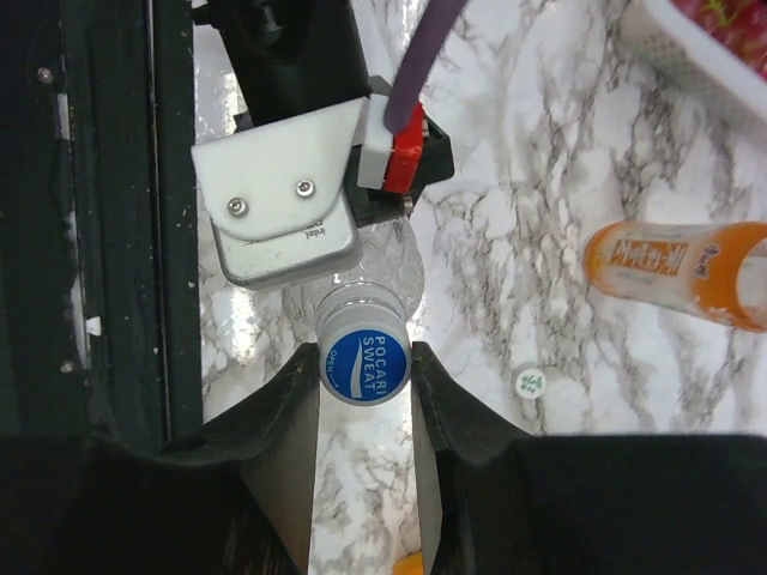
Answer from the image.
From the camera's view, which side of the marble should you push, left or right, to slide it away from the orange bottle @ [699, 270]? right
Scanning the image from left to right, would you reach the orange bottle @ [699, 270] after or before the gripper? after
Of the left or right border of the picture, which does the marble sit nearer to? right
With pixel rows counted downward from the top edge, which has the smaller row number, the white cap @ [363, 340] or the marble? the marble
